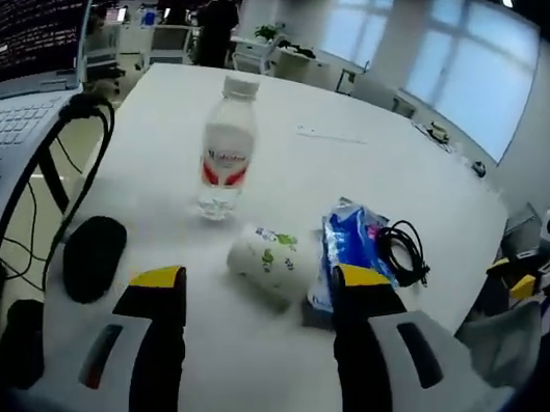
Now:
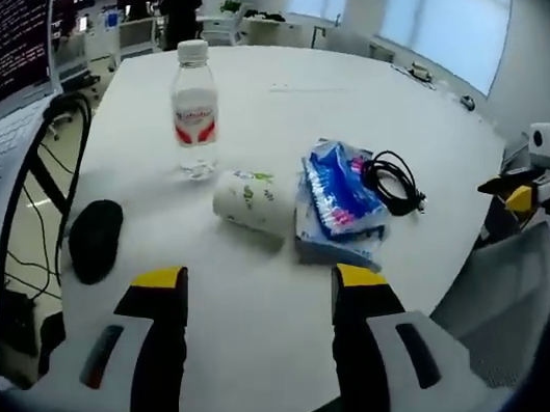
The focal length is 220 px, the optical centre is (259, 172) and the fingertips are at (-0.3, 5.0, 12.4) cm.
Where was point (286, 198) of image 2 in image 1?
[307, 266]
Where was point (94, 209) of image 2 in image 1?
[97, 224]
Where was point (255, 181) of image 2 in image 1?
[277, 244]
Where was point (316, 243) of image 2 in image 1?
[325, 310]
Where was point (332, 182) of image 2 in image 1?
[347, 246]
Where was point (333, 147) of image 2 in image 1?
[354, 211]
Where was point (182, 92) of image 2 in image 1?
[218, 127]
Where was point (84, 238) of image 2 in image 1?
[82, 253]
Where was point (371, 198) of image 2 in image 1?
[381, 267]
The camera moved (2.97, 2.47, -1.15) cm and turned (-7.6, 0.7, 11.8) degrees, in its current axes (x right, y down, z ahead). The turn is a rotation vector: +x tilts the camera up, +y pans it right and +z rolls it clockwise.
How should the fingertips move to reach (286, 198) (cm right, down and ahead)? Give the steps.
Match in image 1: (307, 266)
Lens distortion: too large to triangulate
Estimated depth ≈ 20.7 cm
Right of the camera = (x - centre x) × depth / focal length = (286 - 259) × 20.7 / 220 = 2.5 cm
Down from the camera = (y - centre y) × depth / focal length = (198 - 172) × 20.7 / 220 = 2.4 cm
Offset = (right, down, depth) - fingertips = (2.5, 2.4, 20.7) - (-0.3, 5.0, 12.4) = (2.8, -2.6, 8.3) cm
Between the fingers? no
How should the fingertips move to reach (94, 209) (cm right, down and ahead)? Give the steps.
Match in image 1: (97, 224)
Lens distortion: too large to triangulate
Estimated depth ≈ 20.2 cm
Right of the camera ≈ -19.5 cm
Down from the camera ≈ 4.3 cm
Offset = (right, down, depth) - fingertips = (-19.5, 4.3, 20.2) - (-0.3, 5.0, 12.4) = (-19.2, -0.7, 7.8) cm
Between the fingers? no
